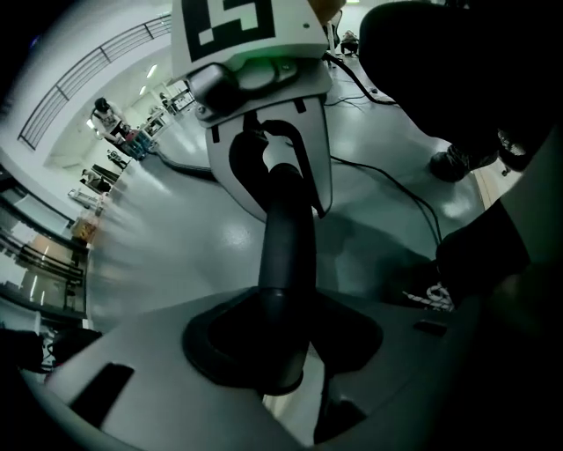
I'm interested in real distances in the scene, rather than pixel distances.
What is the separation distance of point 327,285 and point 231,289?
0.184 meters

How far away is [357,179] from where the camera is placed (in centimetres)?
29.2

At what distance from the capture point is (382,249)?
8.43 inches

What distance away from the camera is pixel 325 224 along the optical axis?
0.265 m

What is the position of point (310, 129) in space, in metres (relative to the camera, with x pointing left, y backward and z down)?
(-0.022, -0.086, -0.069)

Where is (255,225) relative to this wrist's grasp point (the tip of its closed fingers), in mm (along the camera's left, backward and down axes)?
(66, -180, -47)

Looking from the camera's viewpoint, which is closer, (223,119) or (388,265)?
(223,119)

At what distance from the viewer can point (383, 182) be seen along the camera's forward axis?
271mm

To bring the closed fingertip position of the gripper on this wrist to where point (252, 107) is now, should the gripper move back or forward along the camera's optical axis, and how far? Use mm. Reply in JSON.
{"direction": "back", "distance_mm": 30}

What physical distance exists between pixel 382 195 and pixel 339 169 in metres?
0.124

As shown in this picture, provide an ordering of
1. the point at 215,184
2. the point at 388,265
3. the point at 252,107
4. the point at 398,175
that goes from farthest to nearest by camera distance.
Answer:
the point at 215,184, the point at 398,175, the point at 388,265, the point at 252,107

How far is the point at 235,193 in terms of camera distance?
122 mm

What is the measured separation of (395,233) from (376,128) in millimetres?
406

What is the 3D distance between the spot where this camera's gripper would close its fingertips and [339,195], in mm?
242

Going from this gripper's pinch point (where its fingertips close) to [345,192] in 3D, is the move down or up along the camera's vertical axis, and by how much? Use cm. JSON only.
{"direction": "up", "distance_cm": 12.2}

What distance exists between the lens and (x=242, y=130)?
92 mm

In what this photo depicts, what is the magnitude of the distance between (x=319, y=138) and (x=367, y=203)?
0.772 ft

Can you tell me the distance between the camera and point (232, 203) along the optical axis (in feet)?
1.104

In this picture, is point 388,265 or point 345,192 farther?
point 345,192

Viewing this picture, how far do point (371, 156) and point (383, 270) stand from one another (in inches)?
11.99

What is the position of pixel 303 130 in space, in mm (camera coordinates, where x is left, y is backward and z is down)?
(-16, -87, -68)

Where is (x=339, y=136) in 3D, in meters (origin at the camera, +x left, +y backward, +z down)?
(-0.190, -0.372, -0.280)

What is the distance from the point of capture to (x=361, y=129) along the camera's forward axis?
1.213 ft

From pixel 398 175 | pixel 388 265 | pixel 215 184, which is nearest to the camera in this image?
pixel 388 265

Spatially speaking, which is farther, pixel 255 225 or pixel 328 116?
pixel 328 116

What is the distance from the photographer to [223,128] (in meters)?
0.092

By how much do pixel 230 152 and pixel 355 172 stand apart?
0.312m
